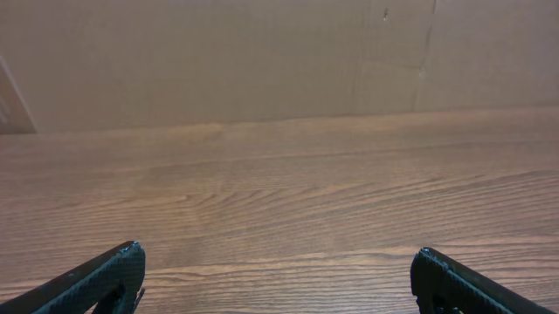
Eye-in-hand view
Q1. Assess if the brown cardboard wall at 261,52 is at a larger distance from the camera than point 272,222. (Y/N)
A1. Y

Q2. Distance, point 467,214 to the brown cardboard wall at 261,52?
A2. about 43.6 cm

Q3. For this image, determine the depth of point 279,72.
A3. about 57.6 cm

Q4. Compare the depth of point 332,177 and point 307,217; which is closer to the camera?
A4. point 307,217

Q5. depth check: point 504,199 vs point 458,270, which is farther
A5. point 504,199

